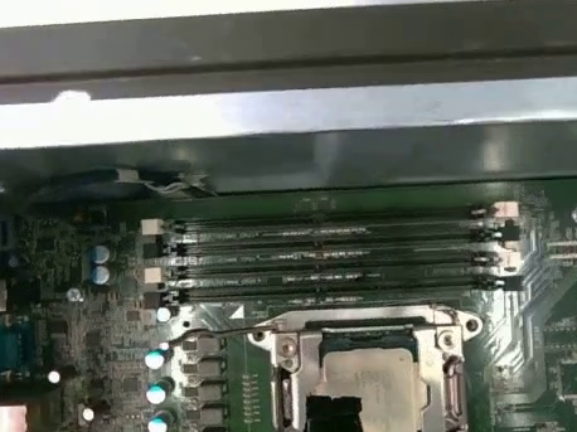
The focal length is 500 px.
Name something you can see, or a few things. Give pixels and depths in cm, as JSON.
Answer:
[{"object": "thin lever rod", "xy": [218, 331], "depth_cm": 21.9}, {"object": "cpu", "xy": [379, 383], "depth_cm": 20.9}]

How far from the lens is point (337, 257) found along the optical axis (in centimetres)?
22.0

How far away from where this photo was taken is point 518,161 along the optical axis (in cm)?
18.1

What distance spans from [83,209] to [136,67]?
0.167 m

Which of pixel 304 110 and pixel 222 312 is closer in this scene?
pixel 304 110

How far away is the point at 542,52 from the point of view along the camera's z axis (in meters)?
0.074

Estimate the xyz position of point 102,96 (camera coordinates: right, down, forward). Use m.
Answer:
(-0.028, -0.018, 0.077)

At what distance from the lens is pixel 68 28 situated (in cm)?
7.6

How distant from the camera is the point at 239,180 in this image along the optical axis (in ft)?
0.677

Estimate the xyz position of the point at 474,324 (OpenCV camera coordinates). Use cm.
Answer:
(8.2, 4.8, 21.8)

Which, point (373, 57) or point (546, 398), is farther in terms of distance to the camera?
point (546, 398)

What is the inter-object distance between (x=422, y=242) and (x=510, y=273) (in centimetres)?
3.8

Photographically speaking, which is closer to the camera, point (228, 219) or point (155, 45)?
point (155, 45)

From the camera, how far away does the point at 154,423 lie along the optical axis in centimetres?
21.2

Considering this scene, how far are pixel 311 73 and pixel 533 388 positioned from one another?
7.84 inches

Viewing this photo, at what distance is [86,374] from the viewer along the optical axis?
0.222 metres

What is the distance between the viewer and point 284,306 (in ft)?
0.724

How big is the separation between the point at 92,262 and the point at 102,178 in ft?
0.208
